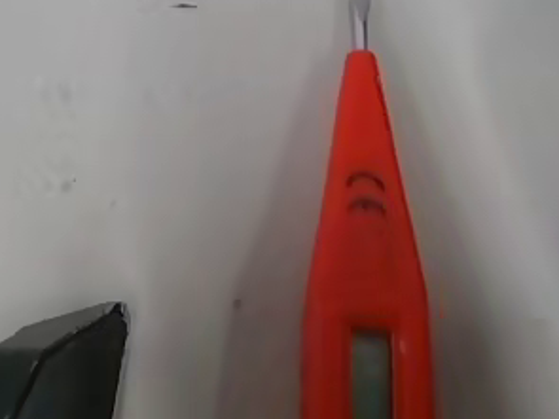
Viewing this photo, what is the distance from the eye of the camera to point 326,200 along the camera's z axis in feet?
0.347

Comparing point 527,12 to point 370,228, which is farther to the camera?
point 527,12

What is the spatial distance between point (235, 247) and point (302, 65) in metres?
0.033

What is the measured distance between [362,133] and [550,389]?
0.045 meters

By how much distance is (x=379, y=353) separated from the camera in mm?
91

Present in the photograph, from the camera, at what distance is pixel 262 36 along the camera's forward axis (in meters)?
0.126

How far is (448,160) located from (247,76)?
0.034 meters

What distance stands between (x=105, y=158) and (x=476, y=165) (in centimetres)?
5.6

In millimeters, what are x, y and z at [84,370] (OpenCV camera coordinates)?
(-21, 18, 83)

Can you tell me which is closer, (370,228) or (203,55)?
(370,228)

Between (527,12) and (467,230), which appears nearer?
(467,230)

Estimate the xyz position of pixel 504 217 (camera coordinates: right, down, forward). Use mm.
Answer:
(33, 1, 110)

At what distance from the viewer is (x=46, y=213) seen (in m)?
0.111

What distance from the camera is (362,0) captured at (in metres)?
0.130

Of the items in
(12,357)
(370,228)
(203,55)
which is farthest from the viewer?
(203,55)

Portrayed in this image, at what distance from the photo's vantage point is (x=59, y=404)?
75mm

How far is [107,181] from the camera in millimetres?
113

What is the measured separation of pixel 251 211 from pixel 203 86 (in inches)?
0.93

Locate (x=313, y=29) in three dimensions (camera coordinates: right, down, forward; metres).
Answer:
(0.006, -0.029, 0.126)

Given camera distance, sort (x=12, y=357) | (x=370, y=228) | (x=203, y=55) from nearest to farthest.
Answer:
1. (x=12, y=357)
2. (x=370, y=228)
3. (x=203, y=55)

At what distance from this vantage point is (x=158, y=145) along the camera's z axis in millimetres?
117

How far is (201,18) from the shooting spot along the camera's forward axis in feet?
0.420

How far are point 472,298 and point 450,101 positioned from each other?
0.110ft
